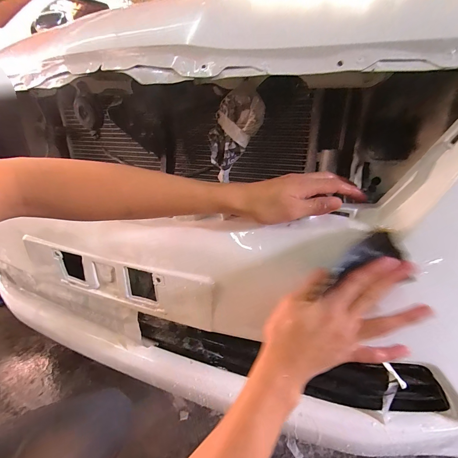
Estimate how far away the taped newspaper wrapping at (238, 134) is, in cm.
39.6
